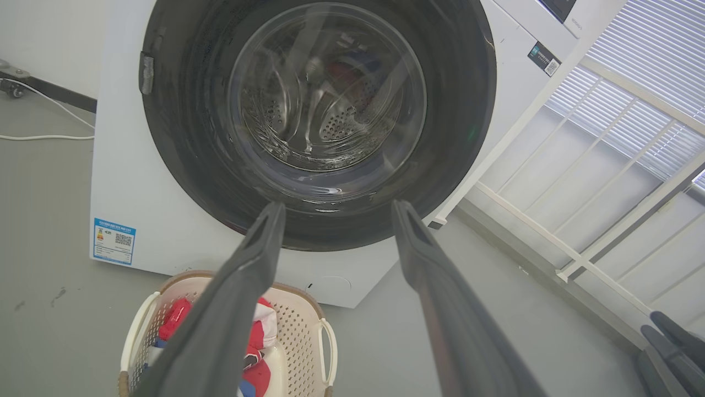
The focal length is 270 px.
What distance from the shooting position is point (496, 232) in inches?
69.25

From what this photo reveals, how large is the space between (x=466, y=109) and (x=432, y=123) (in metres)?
0.052

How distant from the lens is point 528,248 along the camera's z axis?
5.810 ft

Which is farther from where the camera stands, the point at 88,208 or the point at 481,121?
the point at 88,208

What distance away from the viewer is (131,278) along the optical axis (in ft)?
1.789

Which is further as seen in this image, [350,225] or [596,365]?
[596,365]

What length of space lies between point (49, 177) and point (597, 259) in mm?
2471

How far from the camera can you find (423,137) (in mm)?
439

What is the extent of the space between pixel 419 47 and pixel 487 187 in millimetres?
1791

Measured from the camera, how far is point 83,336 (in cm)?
43.6

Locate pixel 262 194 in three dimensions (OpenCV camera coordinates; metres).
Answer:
(-0.149, 0.007, 0.461)

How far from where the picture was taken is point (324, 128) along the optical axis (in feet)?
1.562

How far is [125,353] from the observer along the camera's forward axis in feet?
1.074

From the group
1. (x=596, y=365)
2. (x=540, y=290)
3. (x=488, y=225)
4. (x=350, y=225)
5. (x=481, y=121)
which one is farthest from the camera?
(x=488, y=225)

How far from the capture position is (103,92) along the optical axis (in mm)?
354

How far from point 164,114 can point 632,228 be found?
2163 mm

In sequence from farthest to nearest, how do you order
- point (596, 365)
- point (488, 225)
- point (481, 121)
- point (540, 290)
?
point (488, 225)
point (540, 290)
point (596, 365)
point (481, 121)

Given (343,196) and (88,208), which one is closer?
(343,196)

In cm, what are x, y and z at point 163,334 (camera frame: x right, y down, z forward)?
(-28.8, 22.2, 40.6)

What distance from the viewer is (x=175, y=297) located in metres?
0.455

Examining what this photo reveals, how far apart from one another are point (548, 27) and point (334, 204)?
0.443 meters

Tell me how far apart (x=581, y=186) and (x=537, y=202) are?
0.818ft

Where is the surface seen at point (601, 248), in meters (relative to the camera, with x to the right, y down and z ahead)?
(1.491, 0.345, 1.534)
